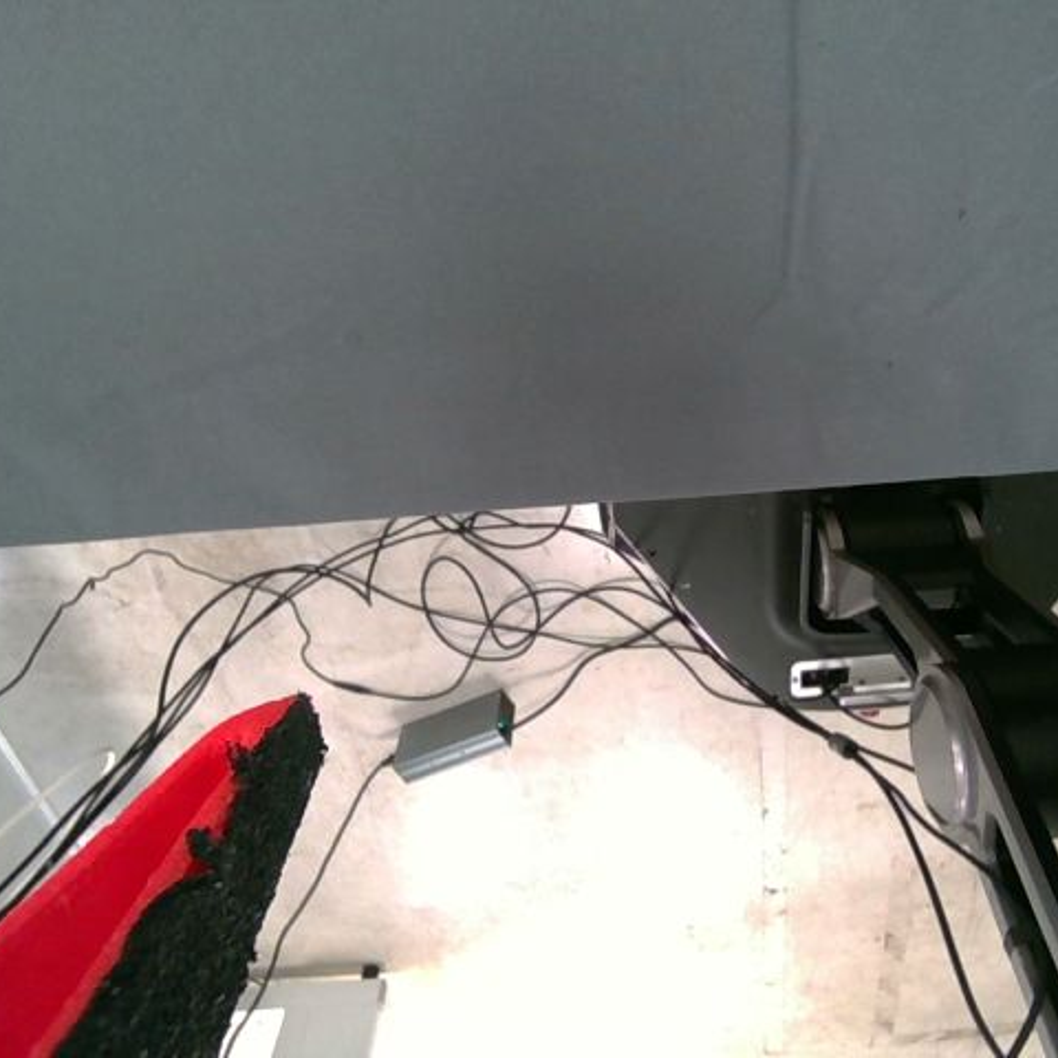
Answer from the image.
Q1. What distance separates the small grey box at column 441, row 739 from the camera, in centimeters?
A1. Approximately 145cm.

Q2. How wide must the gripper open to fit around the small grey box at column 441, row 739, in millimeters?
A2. I'd put it at 98mm.

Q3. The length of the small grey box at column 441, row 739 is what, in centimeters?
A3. Roughly 21cm.

